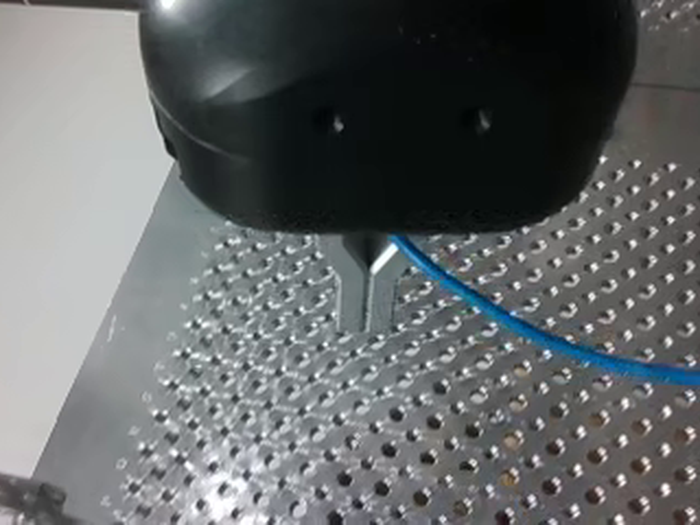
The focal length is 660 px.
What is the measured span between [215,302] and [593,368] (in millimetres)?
219

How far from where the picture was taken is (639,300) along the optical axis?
1.236 feet

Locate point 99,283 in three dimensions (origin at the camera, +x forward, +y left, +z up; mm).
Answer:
(461, 177, -15)

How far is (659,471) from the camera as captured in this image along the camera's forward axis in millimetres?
328

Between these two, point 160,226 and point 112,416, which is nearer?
point 112,416

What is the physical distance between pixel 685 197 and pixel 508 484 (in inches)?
8.10

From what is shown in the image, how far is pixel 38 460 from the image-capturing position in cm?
36.6

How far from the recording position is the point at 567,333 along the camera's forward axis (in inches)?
14.64

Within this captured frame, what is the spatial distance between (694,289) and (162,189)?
0.336 metres

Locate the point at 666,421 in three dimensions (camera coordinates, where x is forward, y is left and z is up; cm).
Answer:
(34.1, -15.8, -8.0)

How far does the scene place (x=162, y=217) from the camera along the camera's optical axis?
44.6 cm

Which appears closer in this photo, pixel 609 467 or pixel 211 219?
pixel 609 467

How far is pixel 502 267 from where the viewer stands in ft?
1.307

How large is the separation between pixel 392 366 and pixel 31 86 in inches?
16.95

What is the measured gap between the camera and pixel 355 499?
1.102 ft

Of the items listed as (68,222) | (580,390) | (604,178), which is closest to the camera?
(580,390)

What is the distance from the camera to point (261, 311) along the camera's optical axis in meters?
0.399

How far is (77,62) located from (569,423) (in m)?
0.512

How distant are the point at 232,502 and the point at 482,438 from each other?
13.4 centimetres

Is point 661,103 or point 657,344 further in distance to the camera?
point 661,103

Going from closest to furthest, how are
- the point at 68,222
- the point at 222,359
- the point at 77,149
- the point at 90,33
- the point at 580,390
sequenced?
the point at 580,390 < the point at 222,359 < the point at 68,222 < the point at 77,149 < the point at 90,33

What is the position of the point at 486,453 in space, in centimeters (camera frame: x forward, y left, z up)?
(34.4, -7.0, -9.9)

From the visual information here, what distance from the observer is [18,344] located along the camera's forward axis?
0.433 metres
